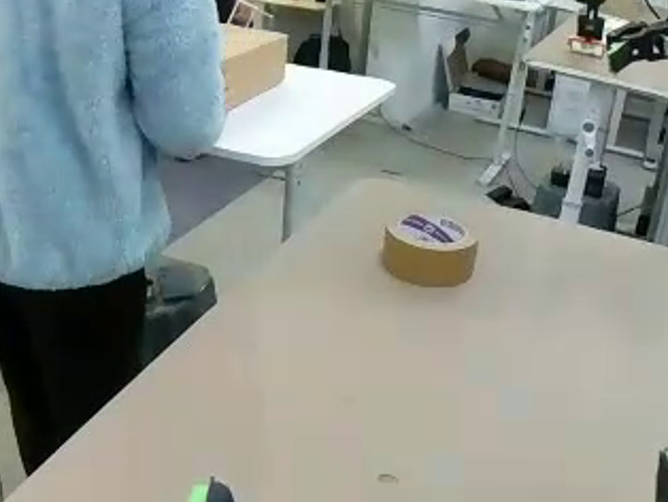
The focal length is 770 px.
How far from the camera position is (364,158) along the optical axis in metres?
3.888

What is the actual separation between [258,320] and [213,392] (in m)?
0.123

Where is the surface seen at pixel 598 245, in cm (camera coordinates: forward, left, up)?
(98.0, -35.0, 0.8)

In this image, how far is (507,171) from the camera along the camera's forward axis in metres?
3.912

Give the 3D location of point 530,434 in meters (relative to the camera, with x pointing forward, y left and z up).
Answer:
(0.637, -0.168, -0.159)

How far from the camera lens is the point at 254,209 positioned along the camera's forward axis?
308.6 centimetres

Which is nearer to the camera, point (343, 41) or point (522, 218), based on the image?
point (522, 218)

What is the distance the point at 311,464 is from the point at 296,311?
227mm

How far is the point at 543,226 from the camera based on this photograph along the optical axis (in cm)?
101.9

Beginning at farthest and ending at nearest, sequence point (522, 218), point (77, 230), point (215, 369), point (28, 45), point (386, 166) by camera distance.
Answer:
point (386, 166)
point (522, 218)
point (77, 230)
point (28, 45)
point (215, 369)

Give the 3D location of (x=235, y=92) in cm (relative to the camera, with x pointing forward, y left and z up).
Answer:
(138.2, 18.2, 28.8)

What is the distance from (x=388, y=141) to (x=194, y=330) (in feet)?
11.588

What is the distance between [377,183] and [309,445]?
0.561 meters

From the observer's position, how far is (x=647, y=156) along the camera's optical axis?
4.052m

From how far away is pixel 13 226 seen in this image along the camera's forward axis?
0.880 meters

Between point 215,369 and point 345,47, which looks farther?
point 345,47

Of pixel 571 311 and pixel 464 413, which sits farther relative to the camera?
pixel 571 311

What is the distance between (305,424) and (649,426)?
31.4 cm

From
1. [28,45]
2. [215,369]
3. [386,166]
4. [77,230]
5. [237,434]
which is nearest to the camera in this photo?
[237,434]

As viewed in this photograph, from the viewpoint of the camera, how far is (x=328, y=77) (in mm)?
1649

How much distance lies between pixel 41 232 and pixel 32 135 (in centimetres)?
12.3

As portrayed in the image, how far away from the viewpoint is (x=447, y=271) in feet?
2.788

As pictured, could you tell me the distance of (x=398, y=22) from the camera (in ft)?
12.711
